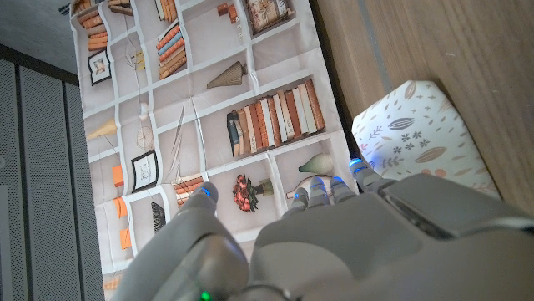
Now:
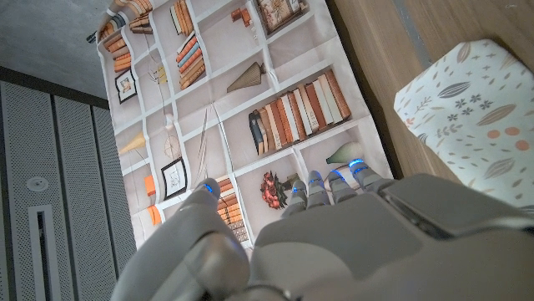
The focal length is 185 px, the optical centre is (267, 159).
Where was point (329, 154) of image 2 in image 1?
[301, 163]
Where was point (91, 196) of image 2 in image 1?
[56, 179]
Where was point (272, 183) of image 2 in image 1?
[244, 186]
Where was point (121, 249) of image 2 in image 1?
[86, 238]
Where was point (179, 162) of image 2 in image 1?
[151, 155]
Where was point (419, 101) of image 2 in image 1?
[372, 129]
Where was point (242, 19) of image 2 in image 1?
[228, 15]
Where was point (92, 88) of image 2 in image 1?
[64, 62]
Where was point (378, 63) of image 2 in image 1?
[352, 81]
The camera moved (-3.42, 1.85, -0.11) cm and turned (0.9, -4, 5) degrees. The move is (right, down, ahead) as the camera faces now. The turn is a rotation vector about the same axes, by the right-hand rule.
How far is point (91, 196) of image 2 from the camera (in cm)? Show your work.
Same point in image 1: (56, 179)
Lens distortion: small
With the camera's turn undone = (56, 179) rotated by (-0.9, 4, -5) degrees = (86, 197)
Shift in x = 86 − 91 = -5 px, too small to triangulate
Depth by eye ≈ 114.7 cm
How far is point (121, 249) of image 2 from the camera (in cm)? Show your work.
Same point in image 1: (86, 238)
Lens distortion: small, but non-square pixels can throw off triangulation
Depth by eye ≈ 118.2 cm
